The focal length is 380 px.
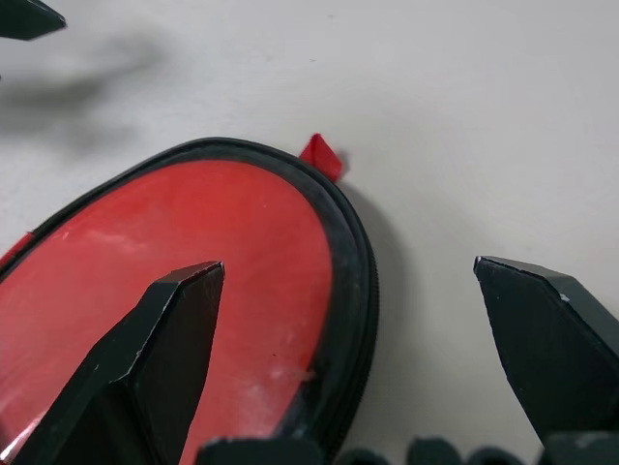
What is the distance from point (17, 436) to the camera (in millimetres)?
139

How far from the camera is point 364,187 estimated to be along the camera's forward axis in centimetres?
17.3

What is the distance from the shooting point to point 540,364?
0.07 meters

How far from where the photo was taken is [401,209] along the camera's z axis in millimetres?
161

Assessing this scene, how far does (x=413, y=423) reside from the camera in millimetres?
114

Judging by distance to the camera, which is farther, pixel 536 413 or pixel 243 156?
pixel 243 156

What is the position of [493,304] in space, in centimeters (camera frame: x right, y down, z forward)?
(4.6, 1.8, 9.2)

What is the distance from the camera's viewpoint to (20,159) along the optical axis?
252 mm

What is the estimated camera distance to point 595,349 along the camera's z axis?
2.41 inches

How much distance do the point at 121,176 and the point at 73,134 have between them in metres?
0.08

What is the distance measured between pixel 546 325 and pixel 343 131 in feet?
0.47

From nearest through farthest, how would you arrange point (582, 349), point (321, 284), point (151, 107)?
point (582, 349)
point (321, 284)
point (151, 107)

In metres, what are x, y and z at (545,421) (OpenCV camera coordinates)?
(0.047, 0.037, 0.073)

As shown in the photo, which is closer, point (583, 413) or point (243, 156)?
point (583, 413)

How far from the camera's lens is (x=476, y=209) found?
0.492 ft

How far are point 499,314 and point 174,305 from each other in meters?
0.07

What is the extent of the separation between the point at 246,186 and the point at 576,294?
134 millimetres

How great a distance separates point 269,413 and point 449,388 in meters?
0.06

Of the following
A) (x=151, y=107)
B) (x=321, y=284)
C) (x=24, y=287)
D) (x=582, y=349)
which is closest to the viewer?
(x=582, y=349)

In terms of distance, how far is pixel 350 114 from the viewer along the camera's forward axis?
0.20 meters

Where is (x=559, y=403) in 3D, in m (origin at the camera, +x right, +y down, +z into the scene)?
(0.047, 0.032, 0.069)

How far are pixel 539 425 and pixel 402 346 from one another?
5.7 cm

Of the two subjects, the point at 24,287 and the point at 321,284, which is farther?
the point at 24,287
